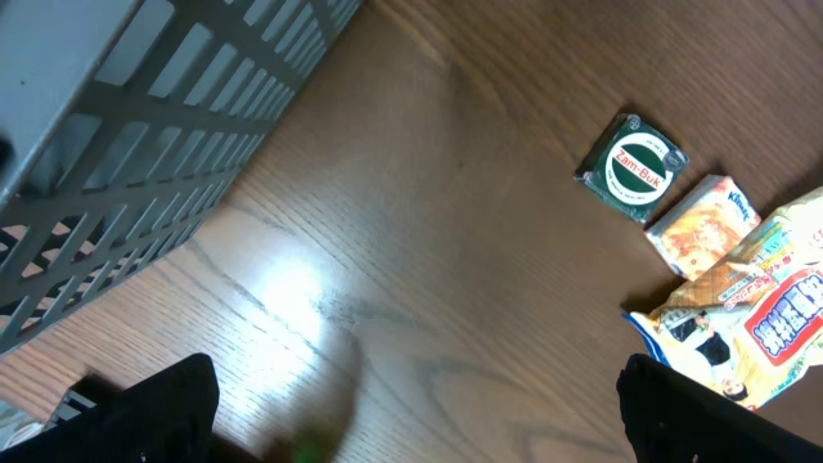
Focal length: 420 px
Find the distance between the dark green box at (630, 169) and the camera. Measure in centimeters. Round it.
33 centimeters
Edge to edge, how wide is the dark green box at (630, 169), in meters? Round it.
0.07 meters
